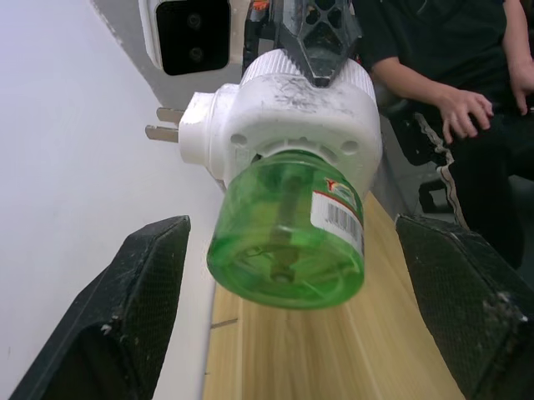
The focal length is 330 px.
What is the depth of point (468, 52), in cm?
94.6
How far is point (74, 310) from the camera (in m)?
0.06
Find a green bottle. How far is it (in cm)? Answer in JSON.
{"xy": [312, 243], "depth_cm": 8.2}
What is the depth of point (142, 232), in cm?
8.2
